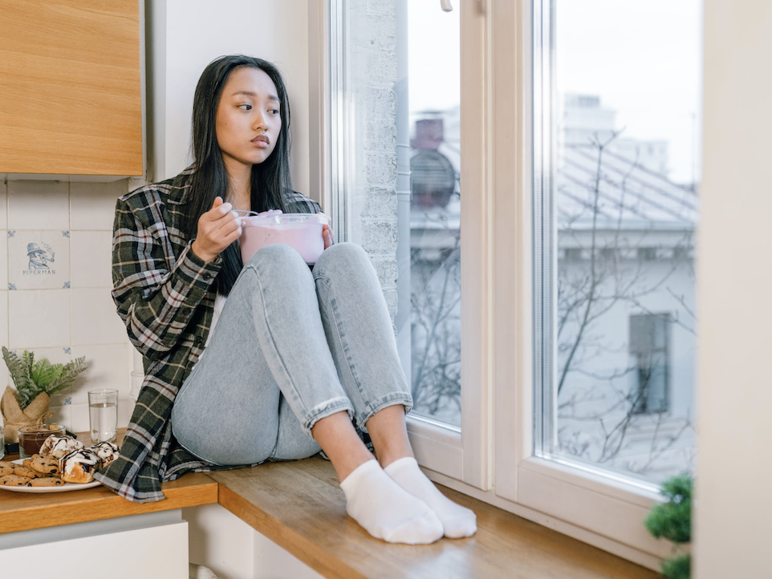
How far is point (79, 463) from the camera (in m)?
1.454
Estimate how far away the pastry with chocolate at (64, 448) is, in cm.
152.6
